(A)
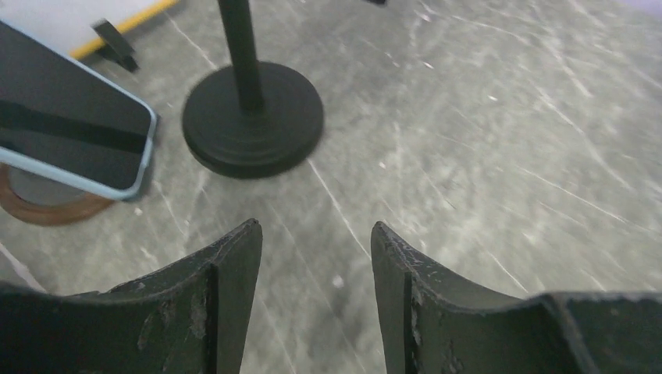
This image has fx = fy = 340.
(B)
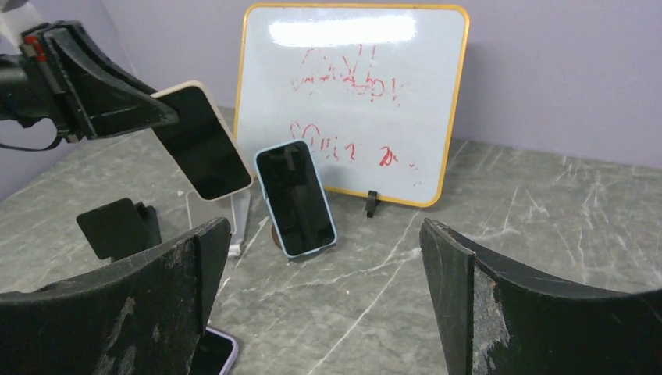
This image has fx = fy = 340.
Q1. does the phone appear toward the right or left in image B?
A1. Left

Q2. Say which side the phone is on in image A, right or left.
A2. Left

